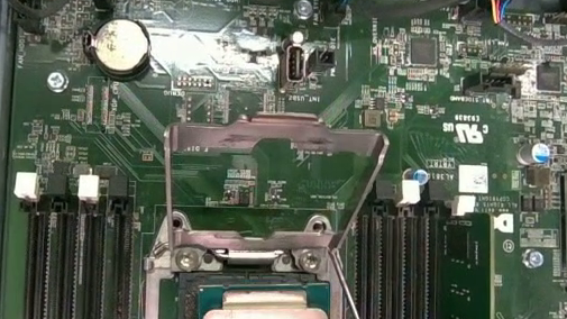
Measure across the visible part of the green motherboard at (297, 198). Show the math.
Actual size ≈ 22.5 cm
Edges: (8, 198), (561, 198)
Size in the image = 561 - 8 = 553 px
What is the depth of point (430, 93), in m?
0.186
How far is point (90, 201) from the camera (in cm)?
15.6
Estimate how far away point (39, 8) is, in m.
0.166
